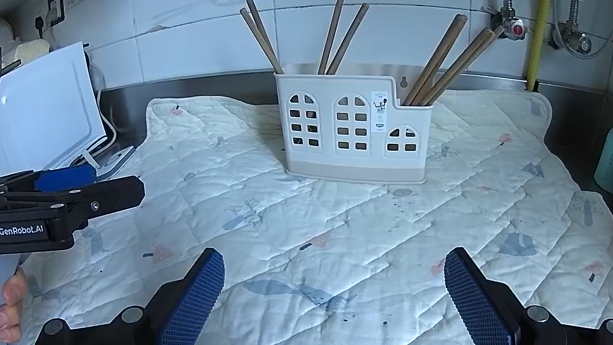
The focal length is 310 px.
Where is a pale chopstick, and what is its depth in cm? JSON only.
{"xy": [460, 19], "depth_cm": 25.5}
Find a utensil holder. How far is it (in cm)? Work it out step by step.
Position in the image: (348, 126)
Edge pixels: (281, 120), (429, 125)
Apparent size = √((429 − 281)² + (125 − 120)²) = 148 px
True size ≈ 18.7 cm
Distance = focal length × true size ÷ apparent size = 310 × 18.7 ÷ 148 = 39.2 cm
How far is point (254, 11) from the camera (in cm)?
31.3
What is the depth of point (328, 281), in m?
0.27
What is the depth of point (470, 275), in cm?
9.2
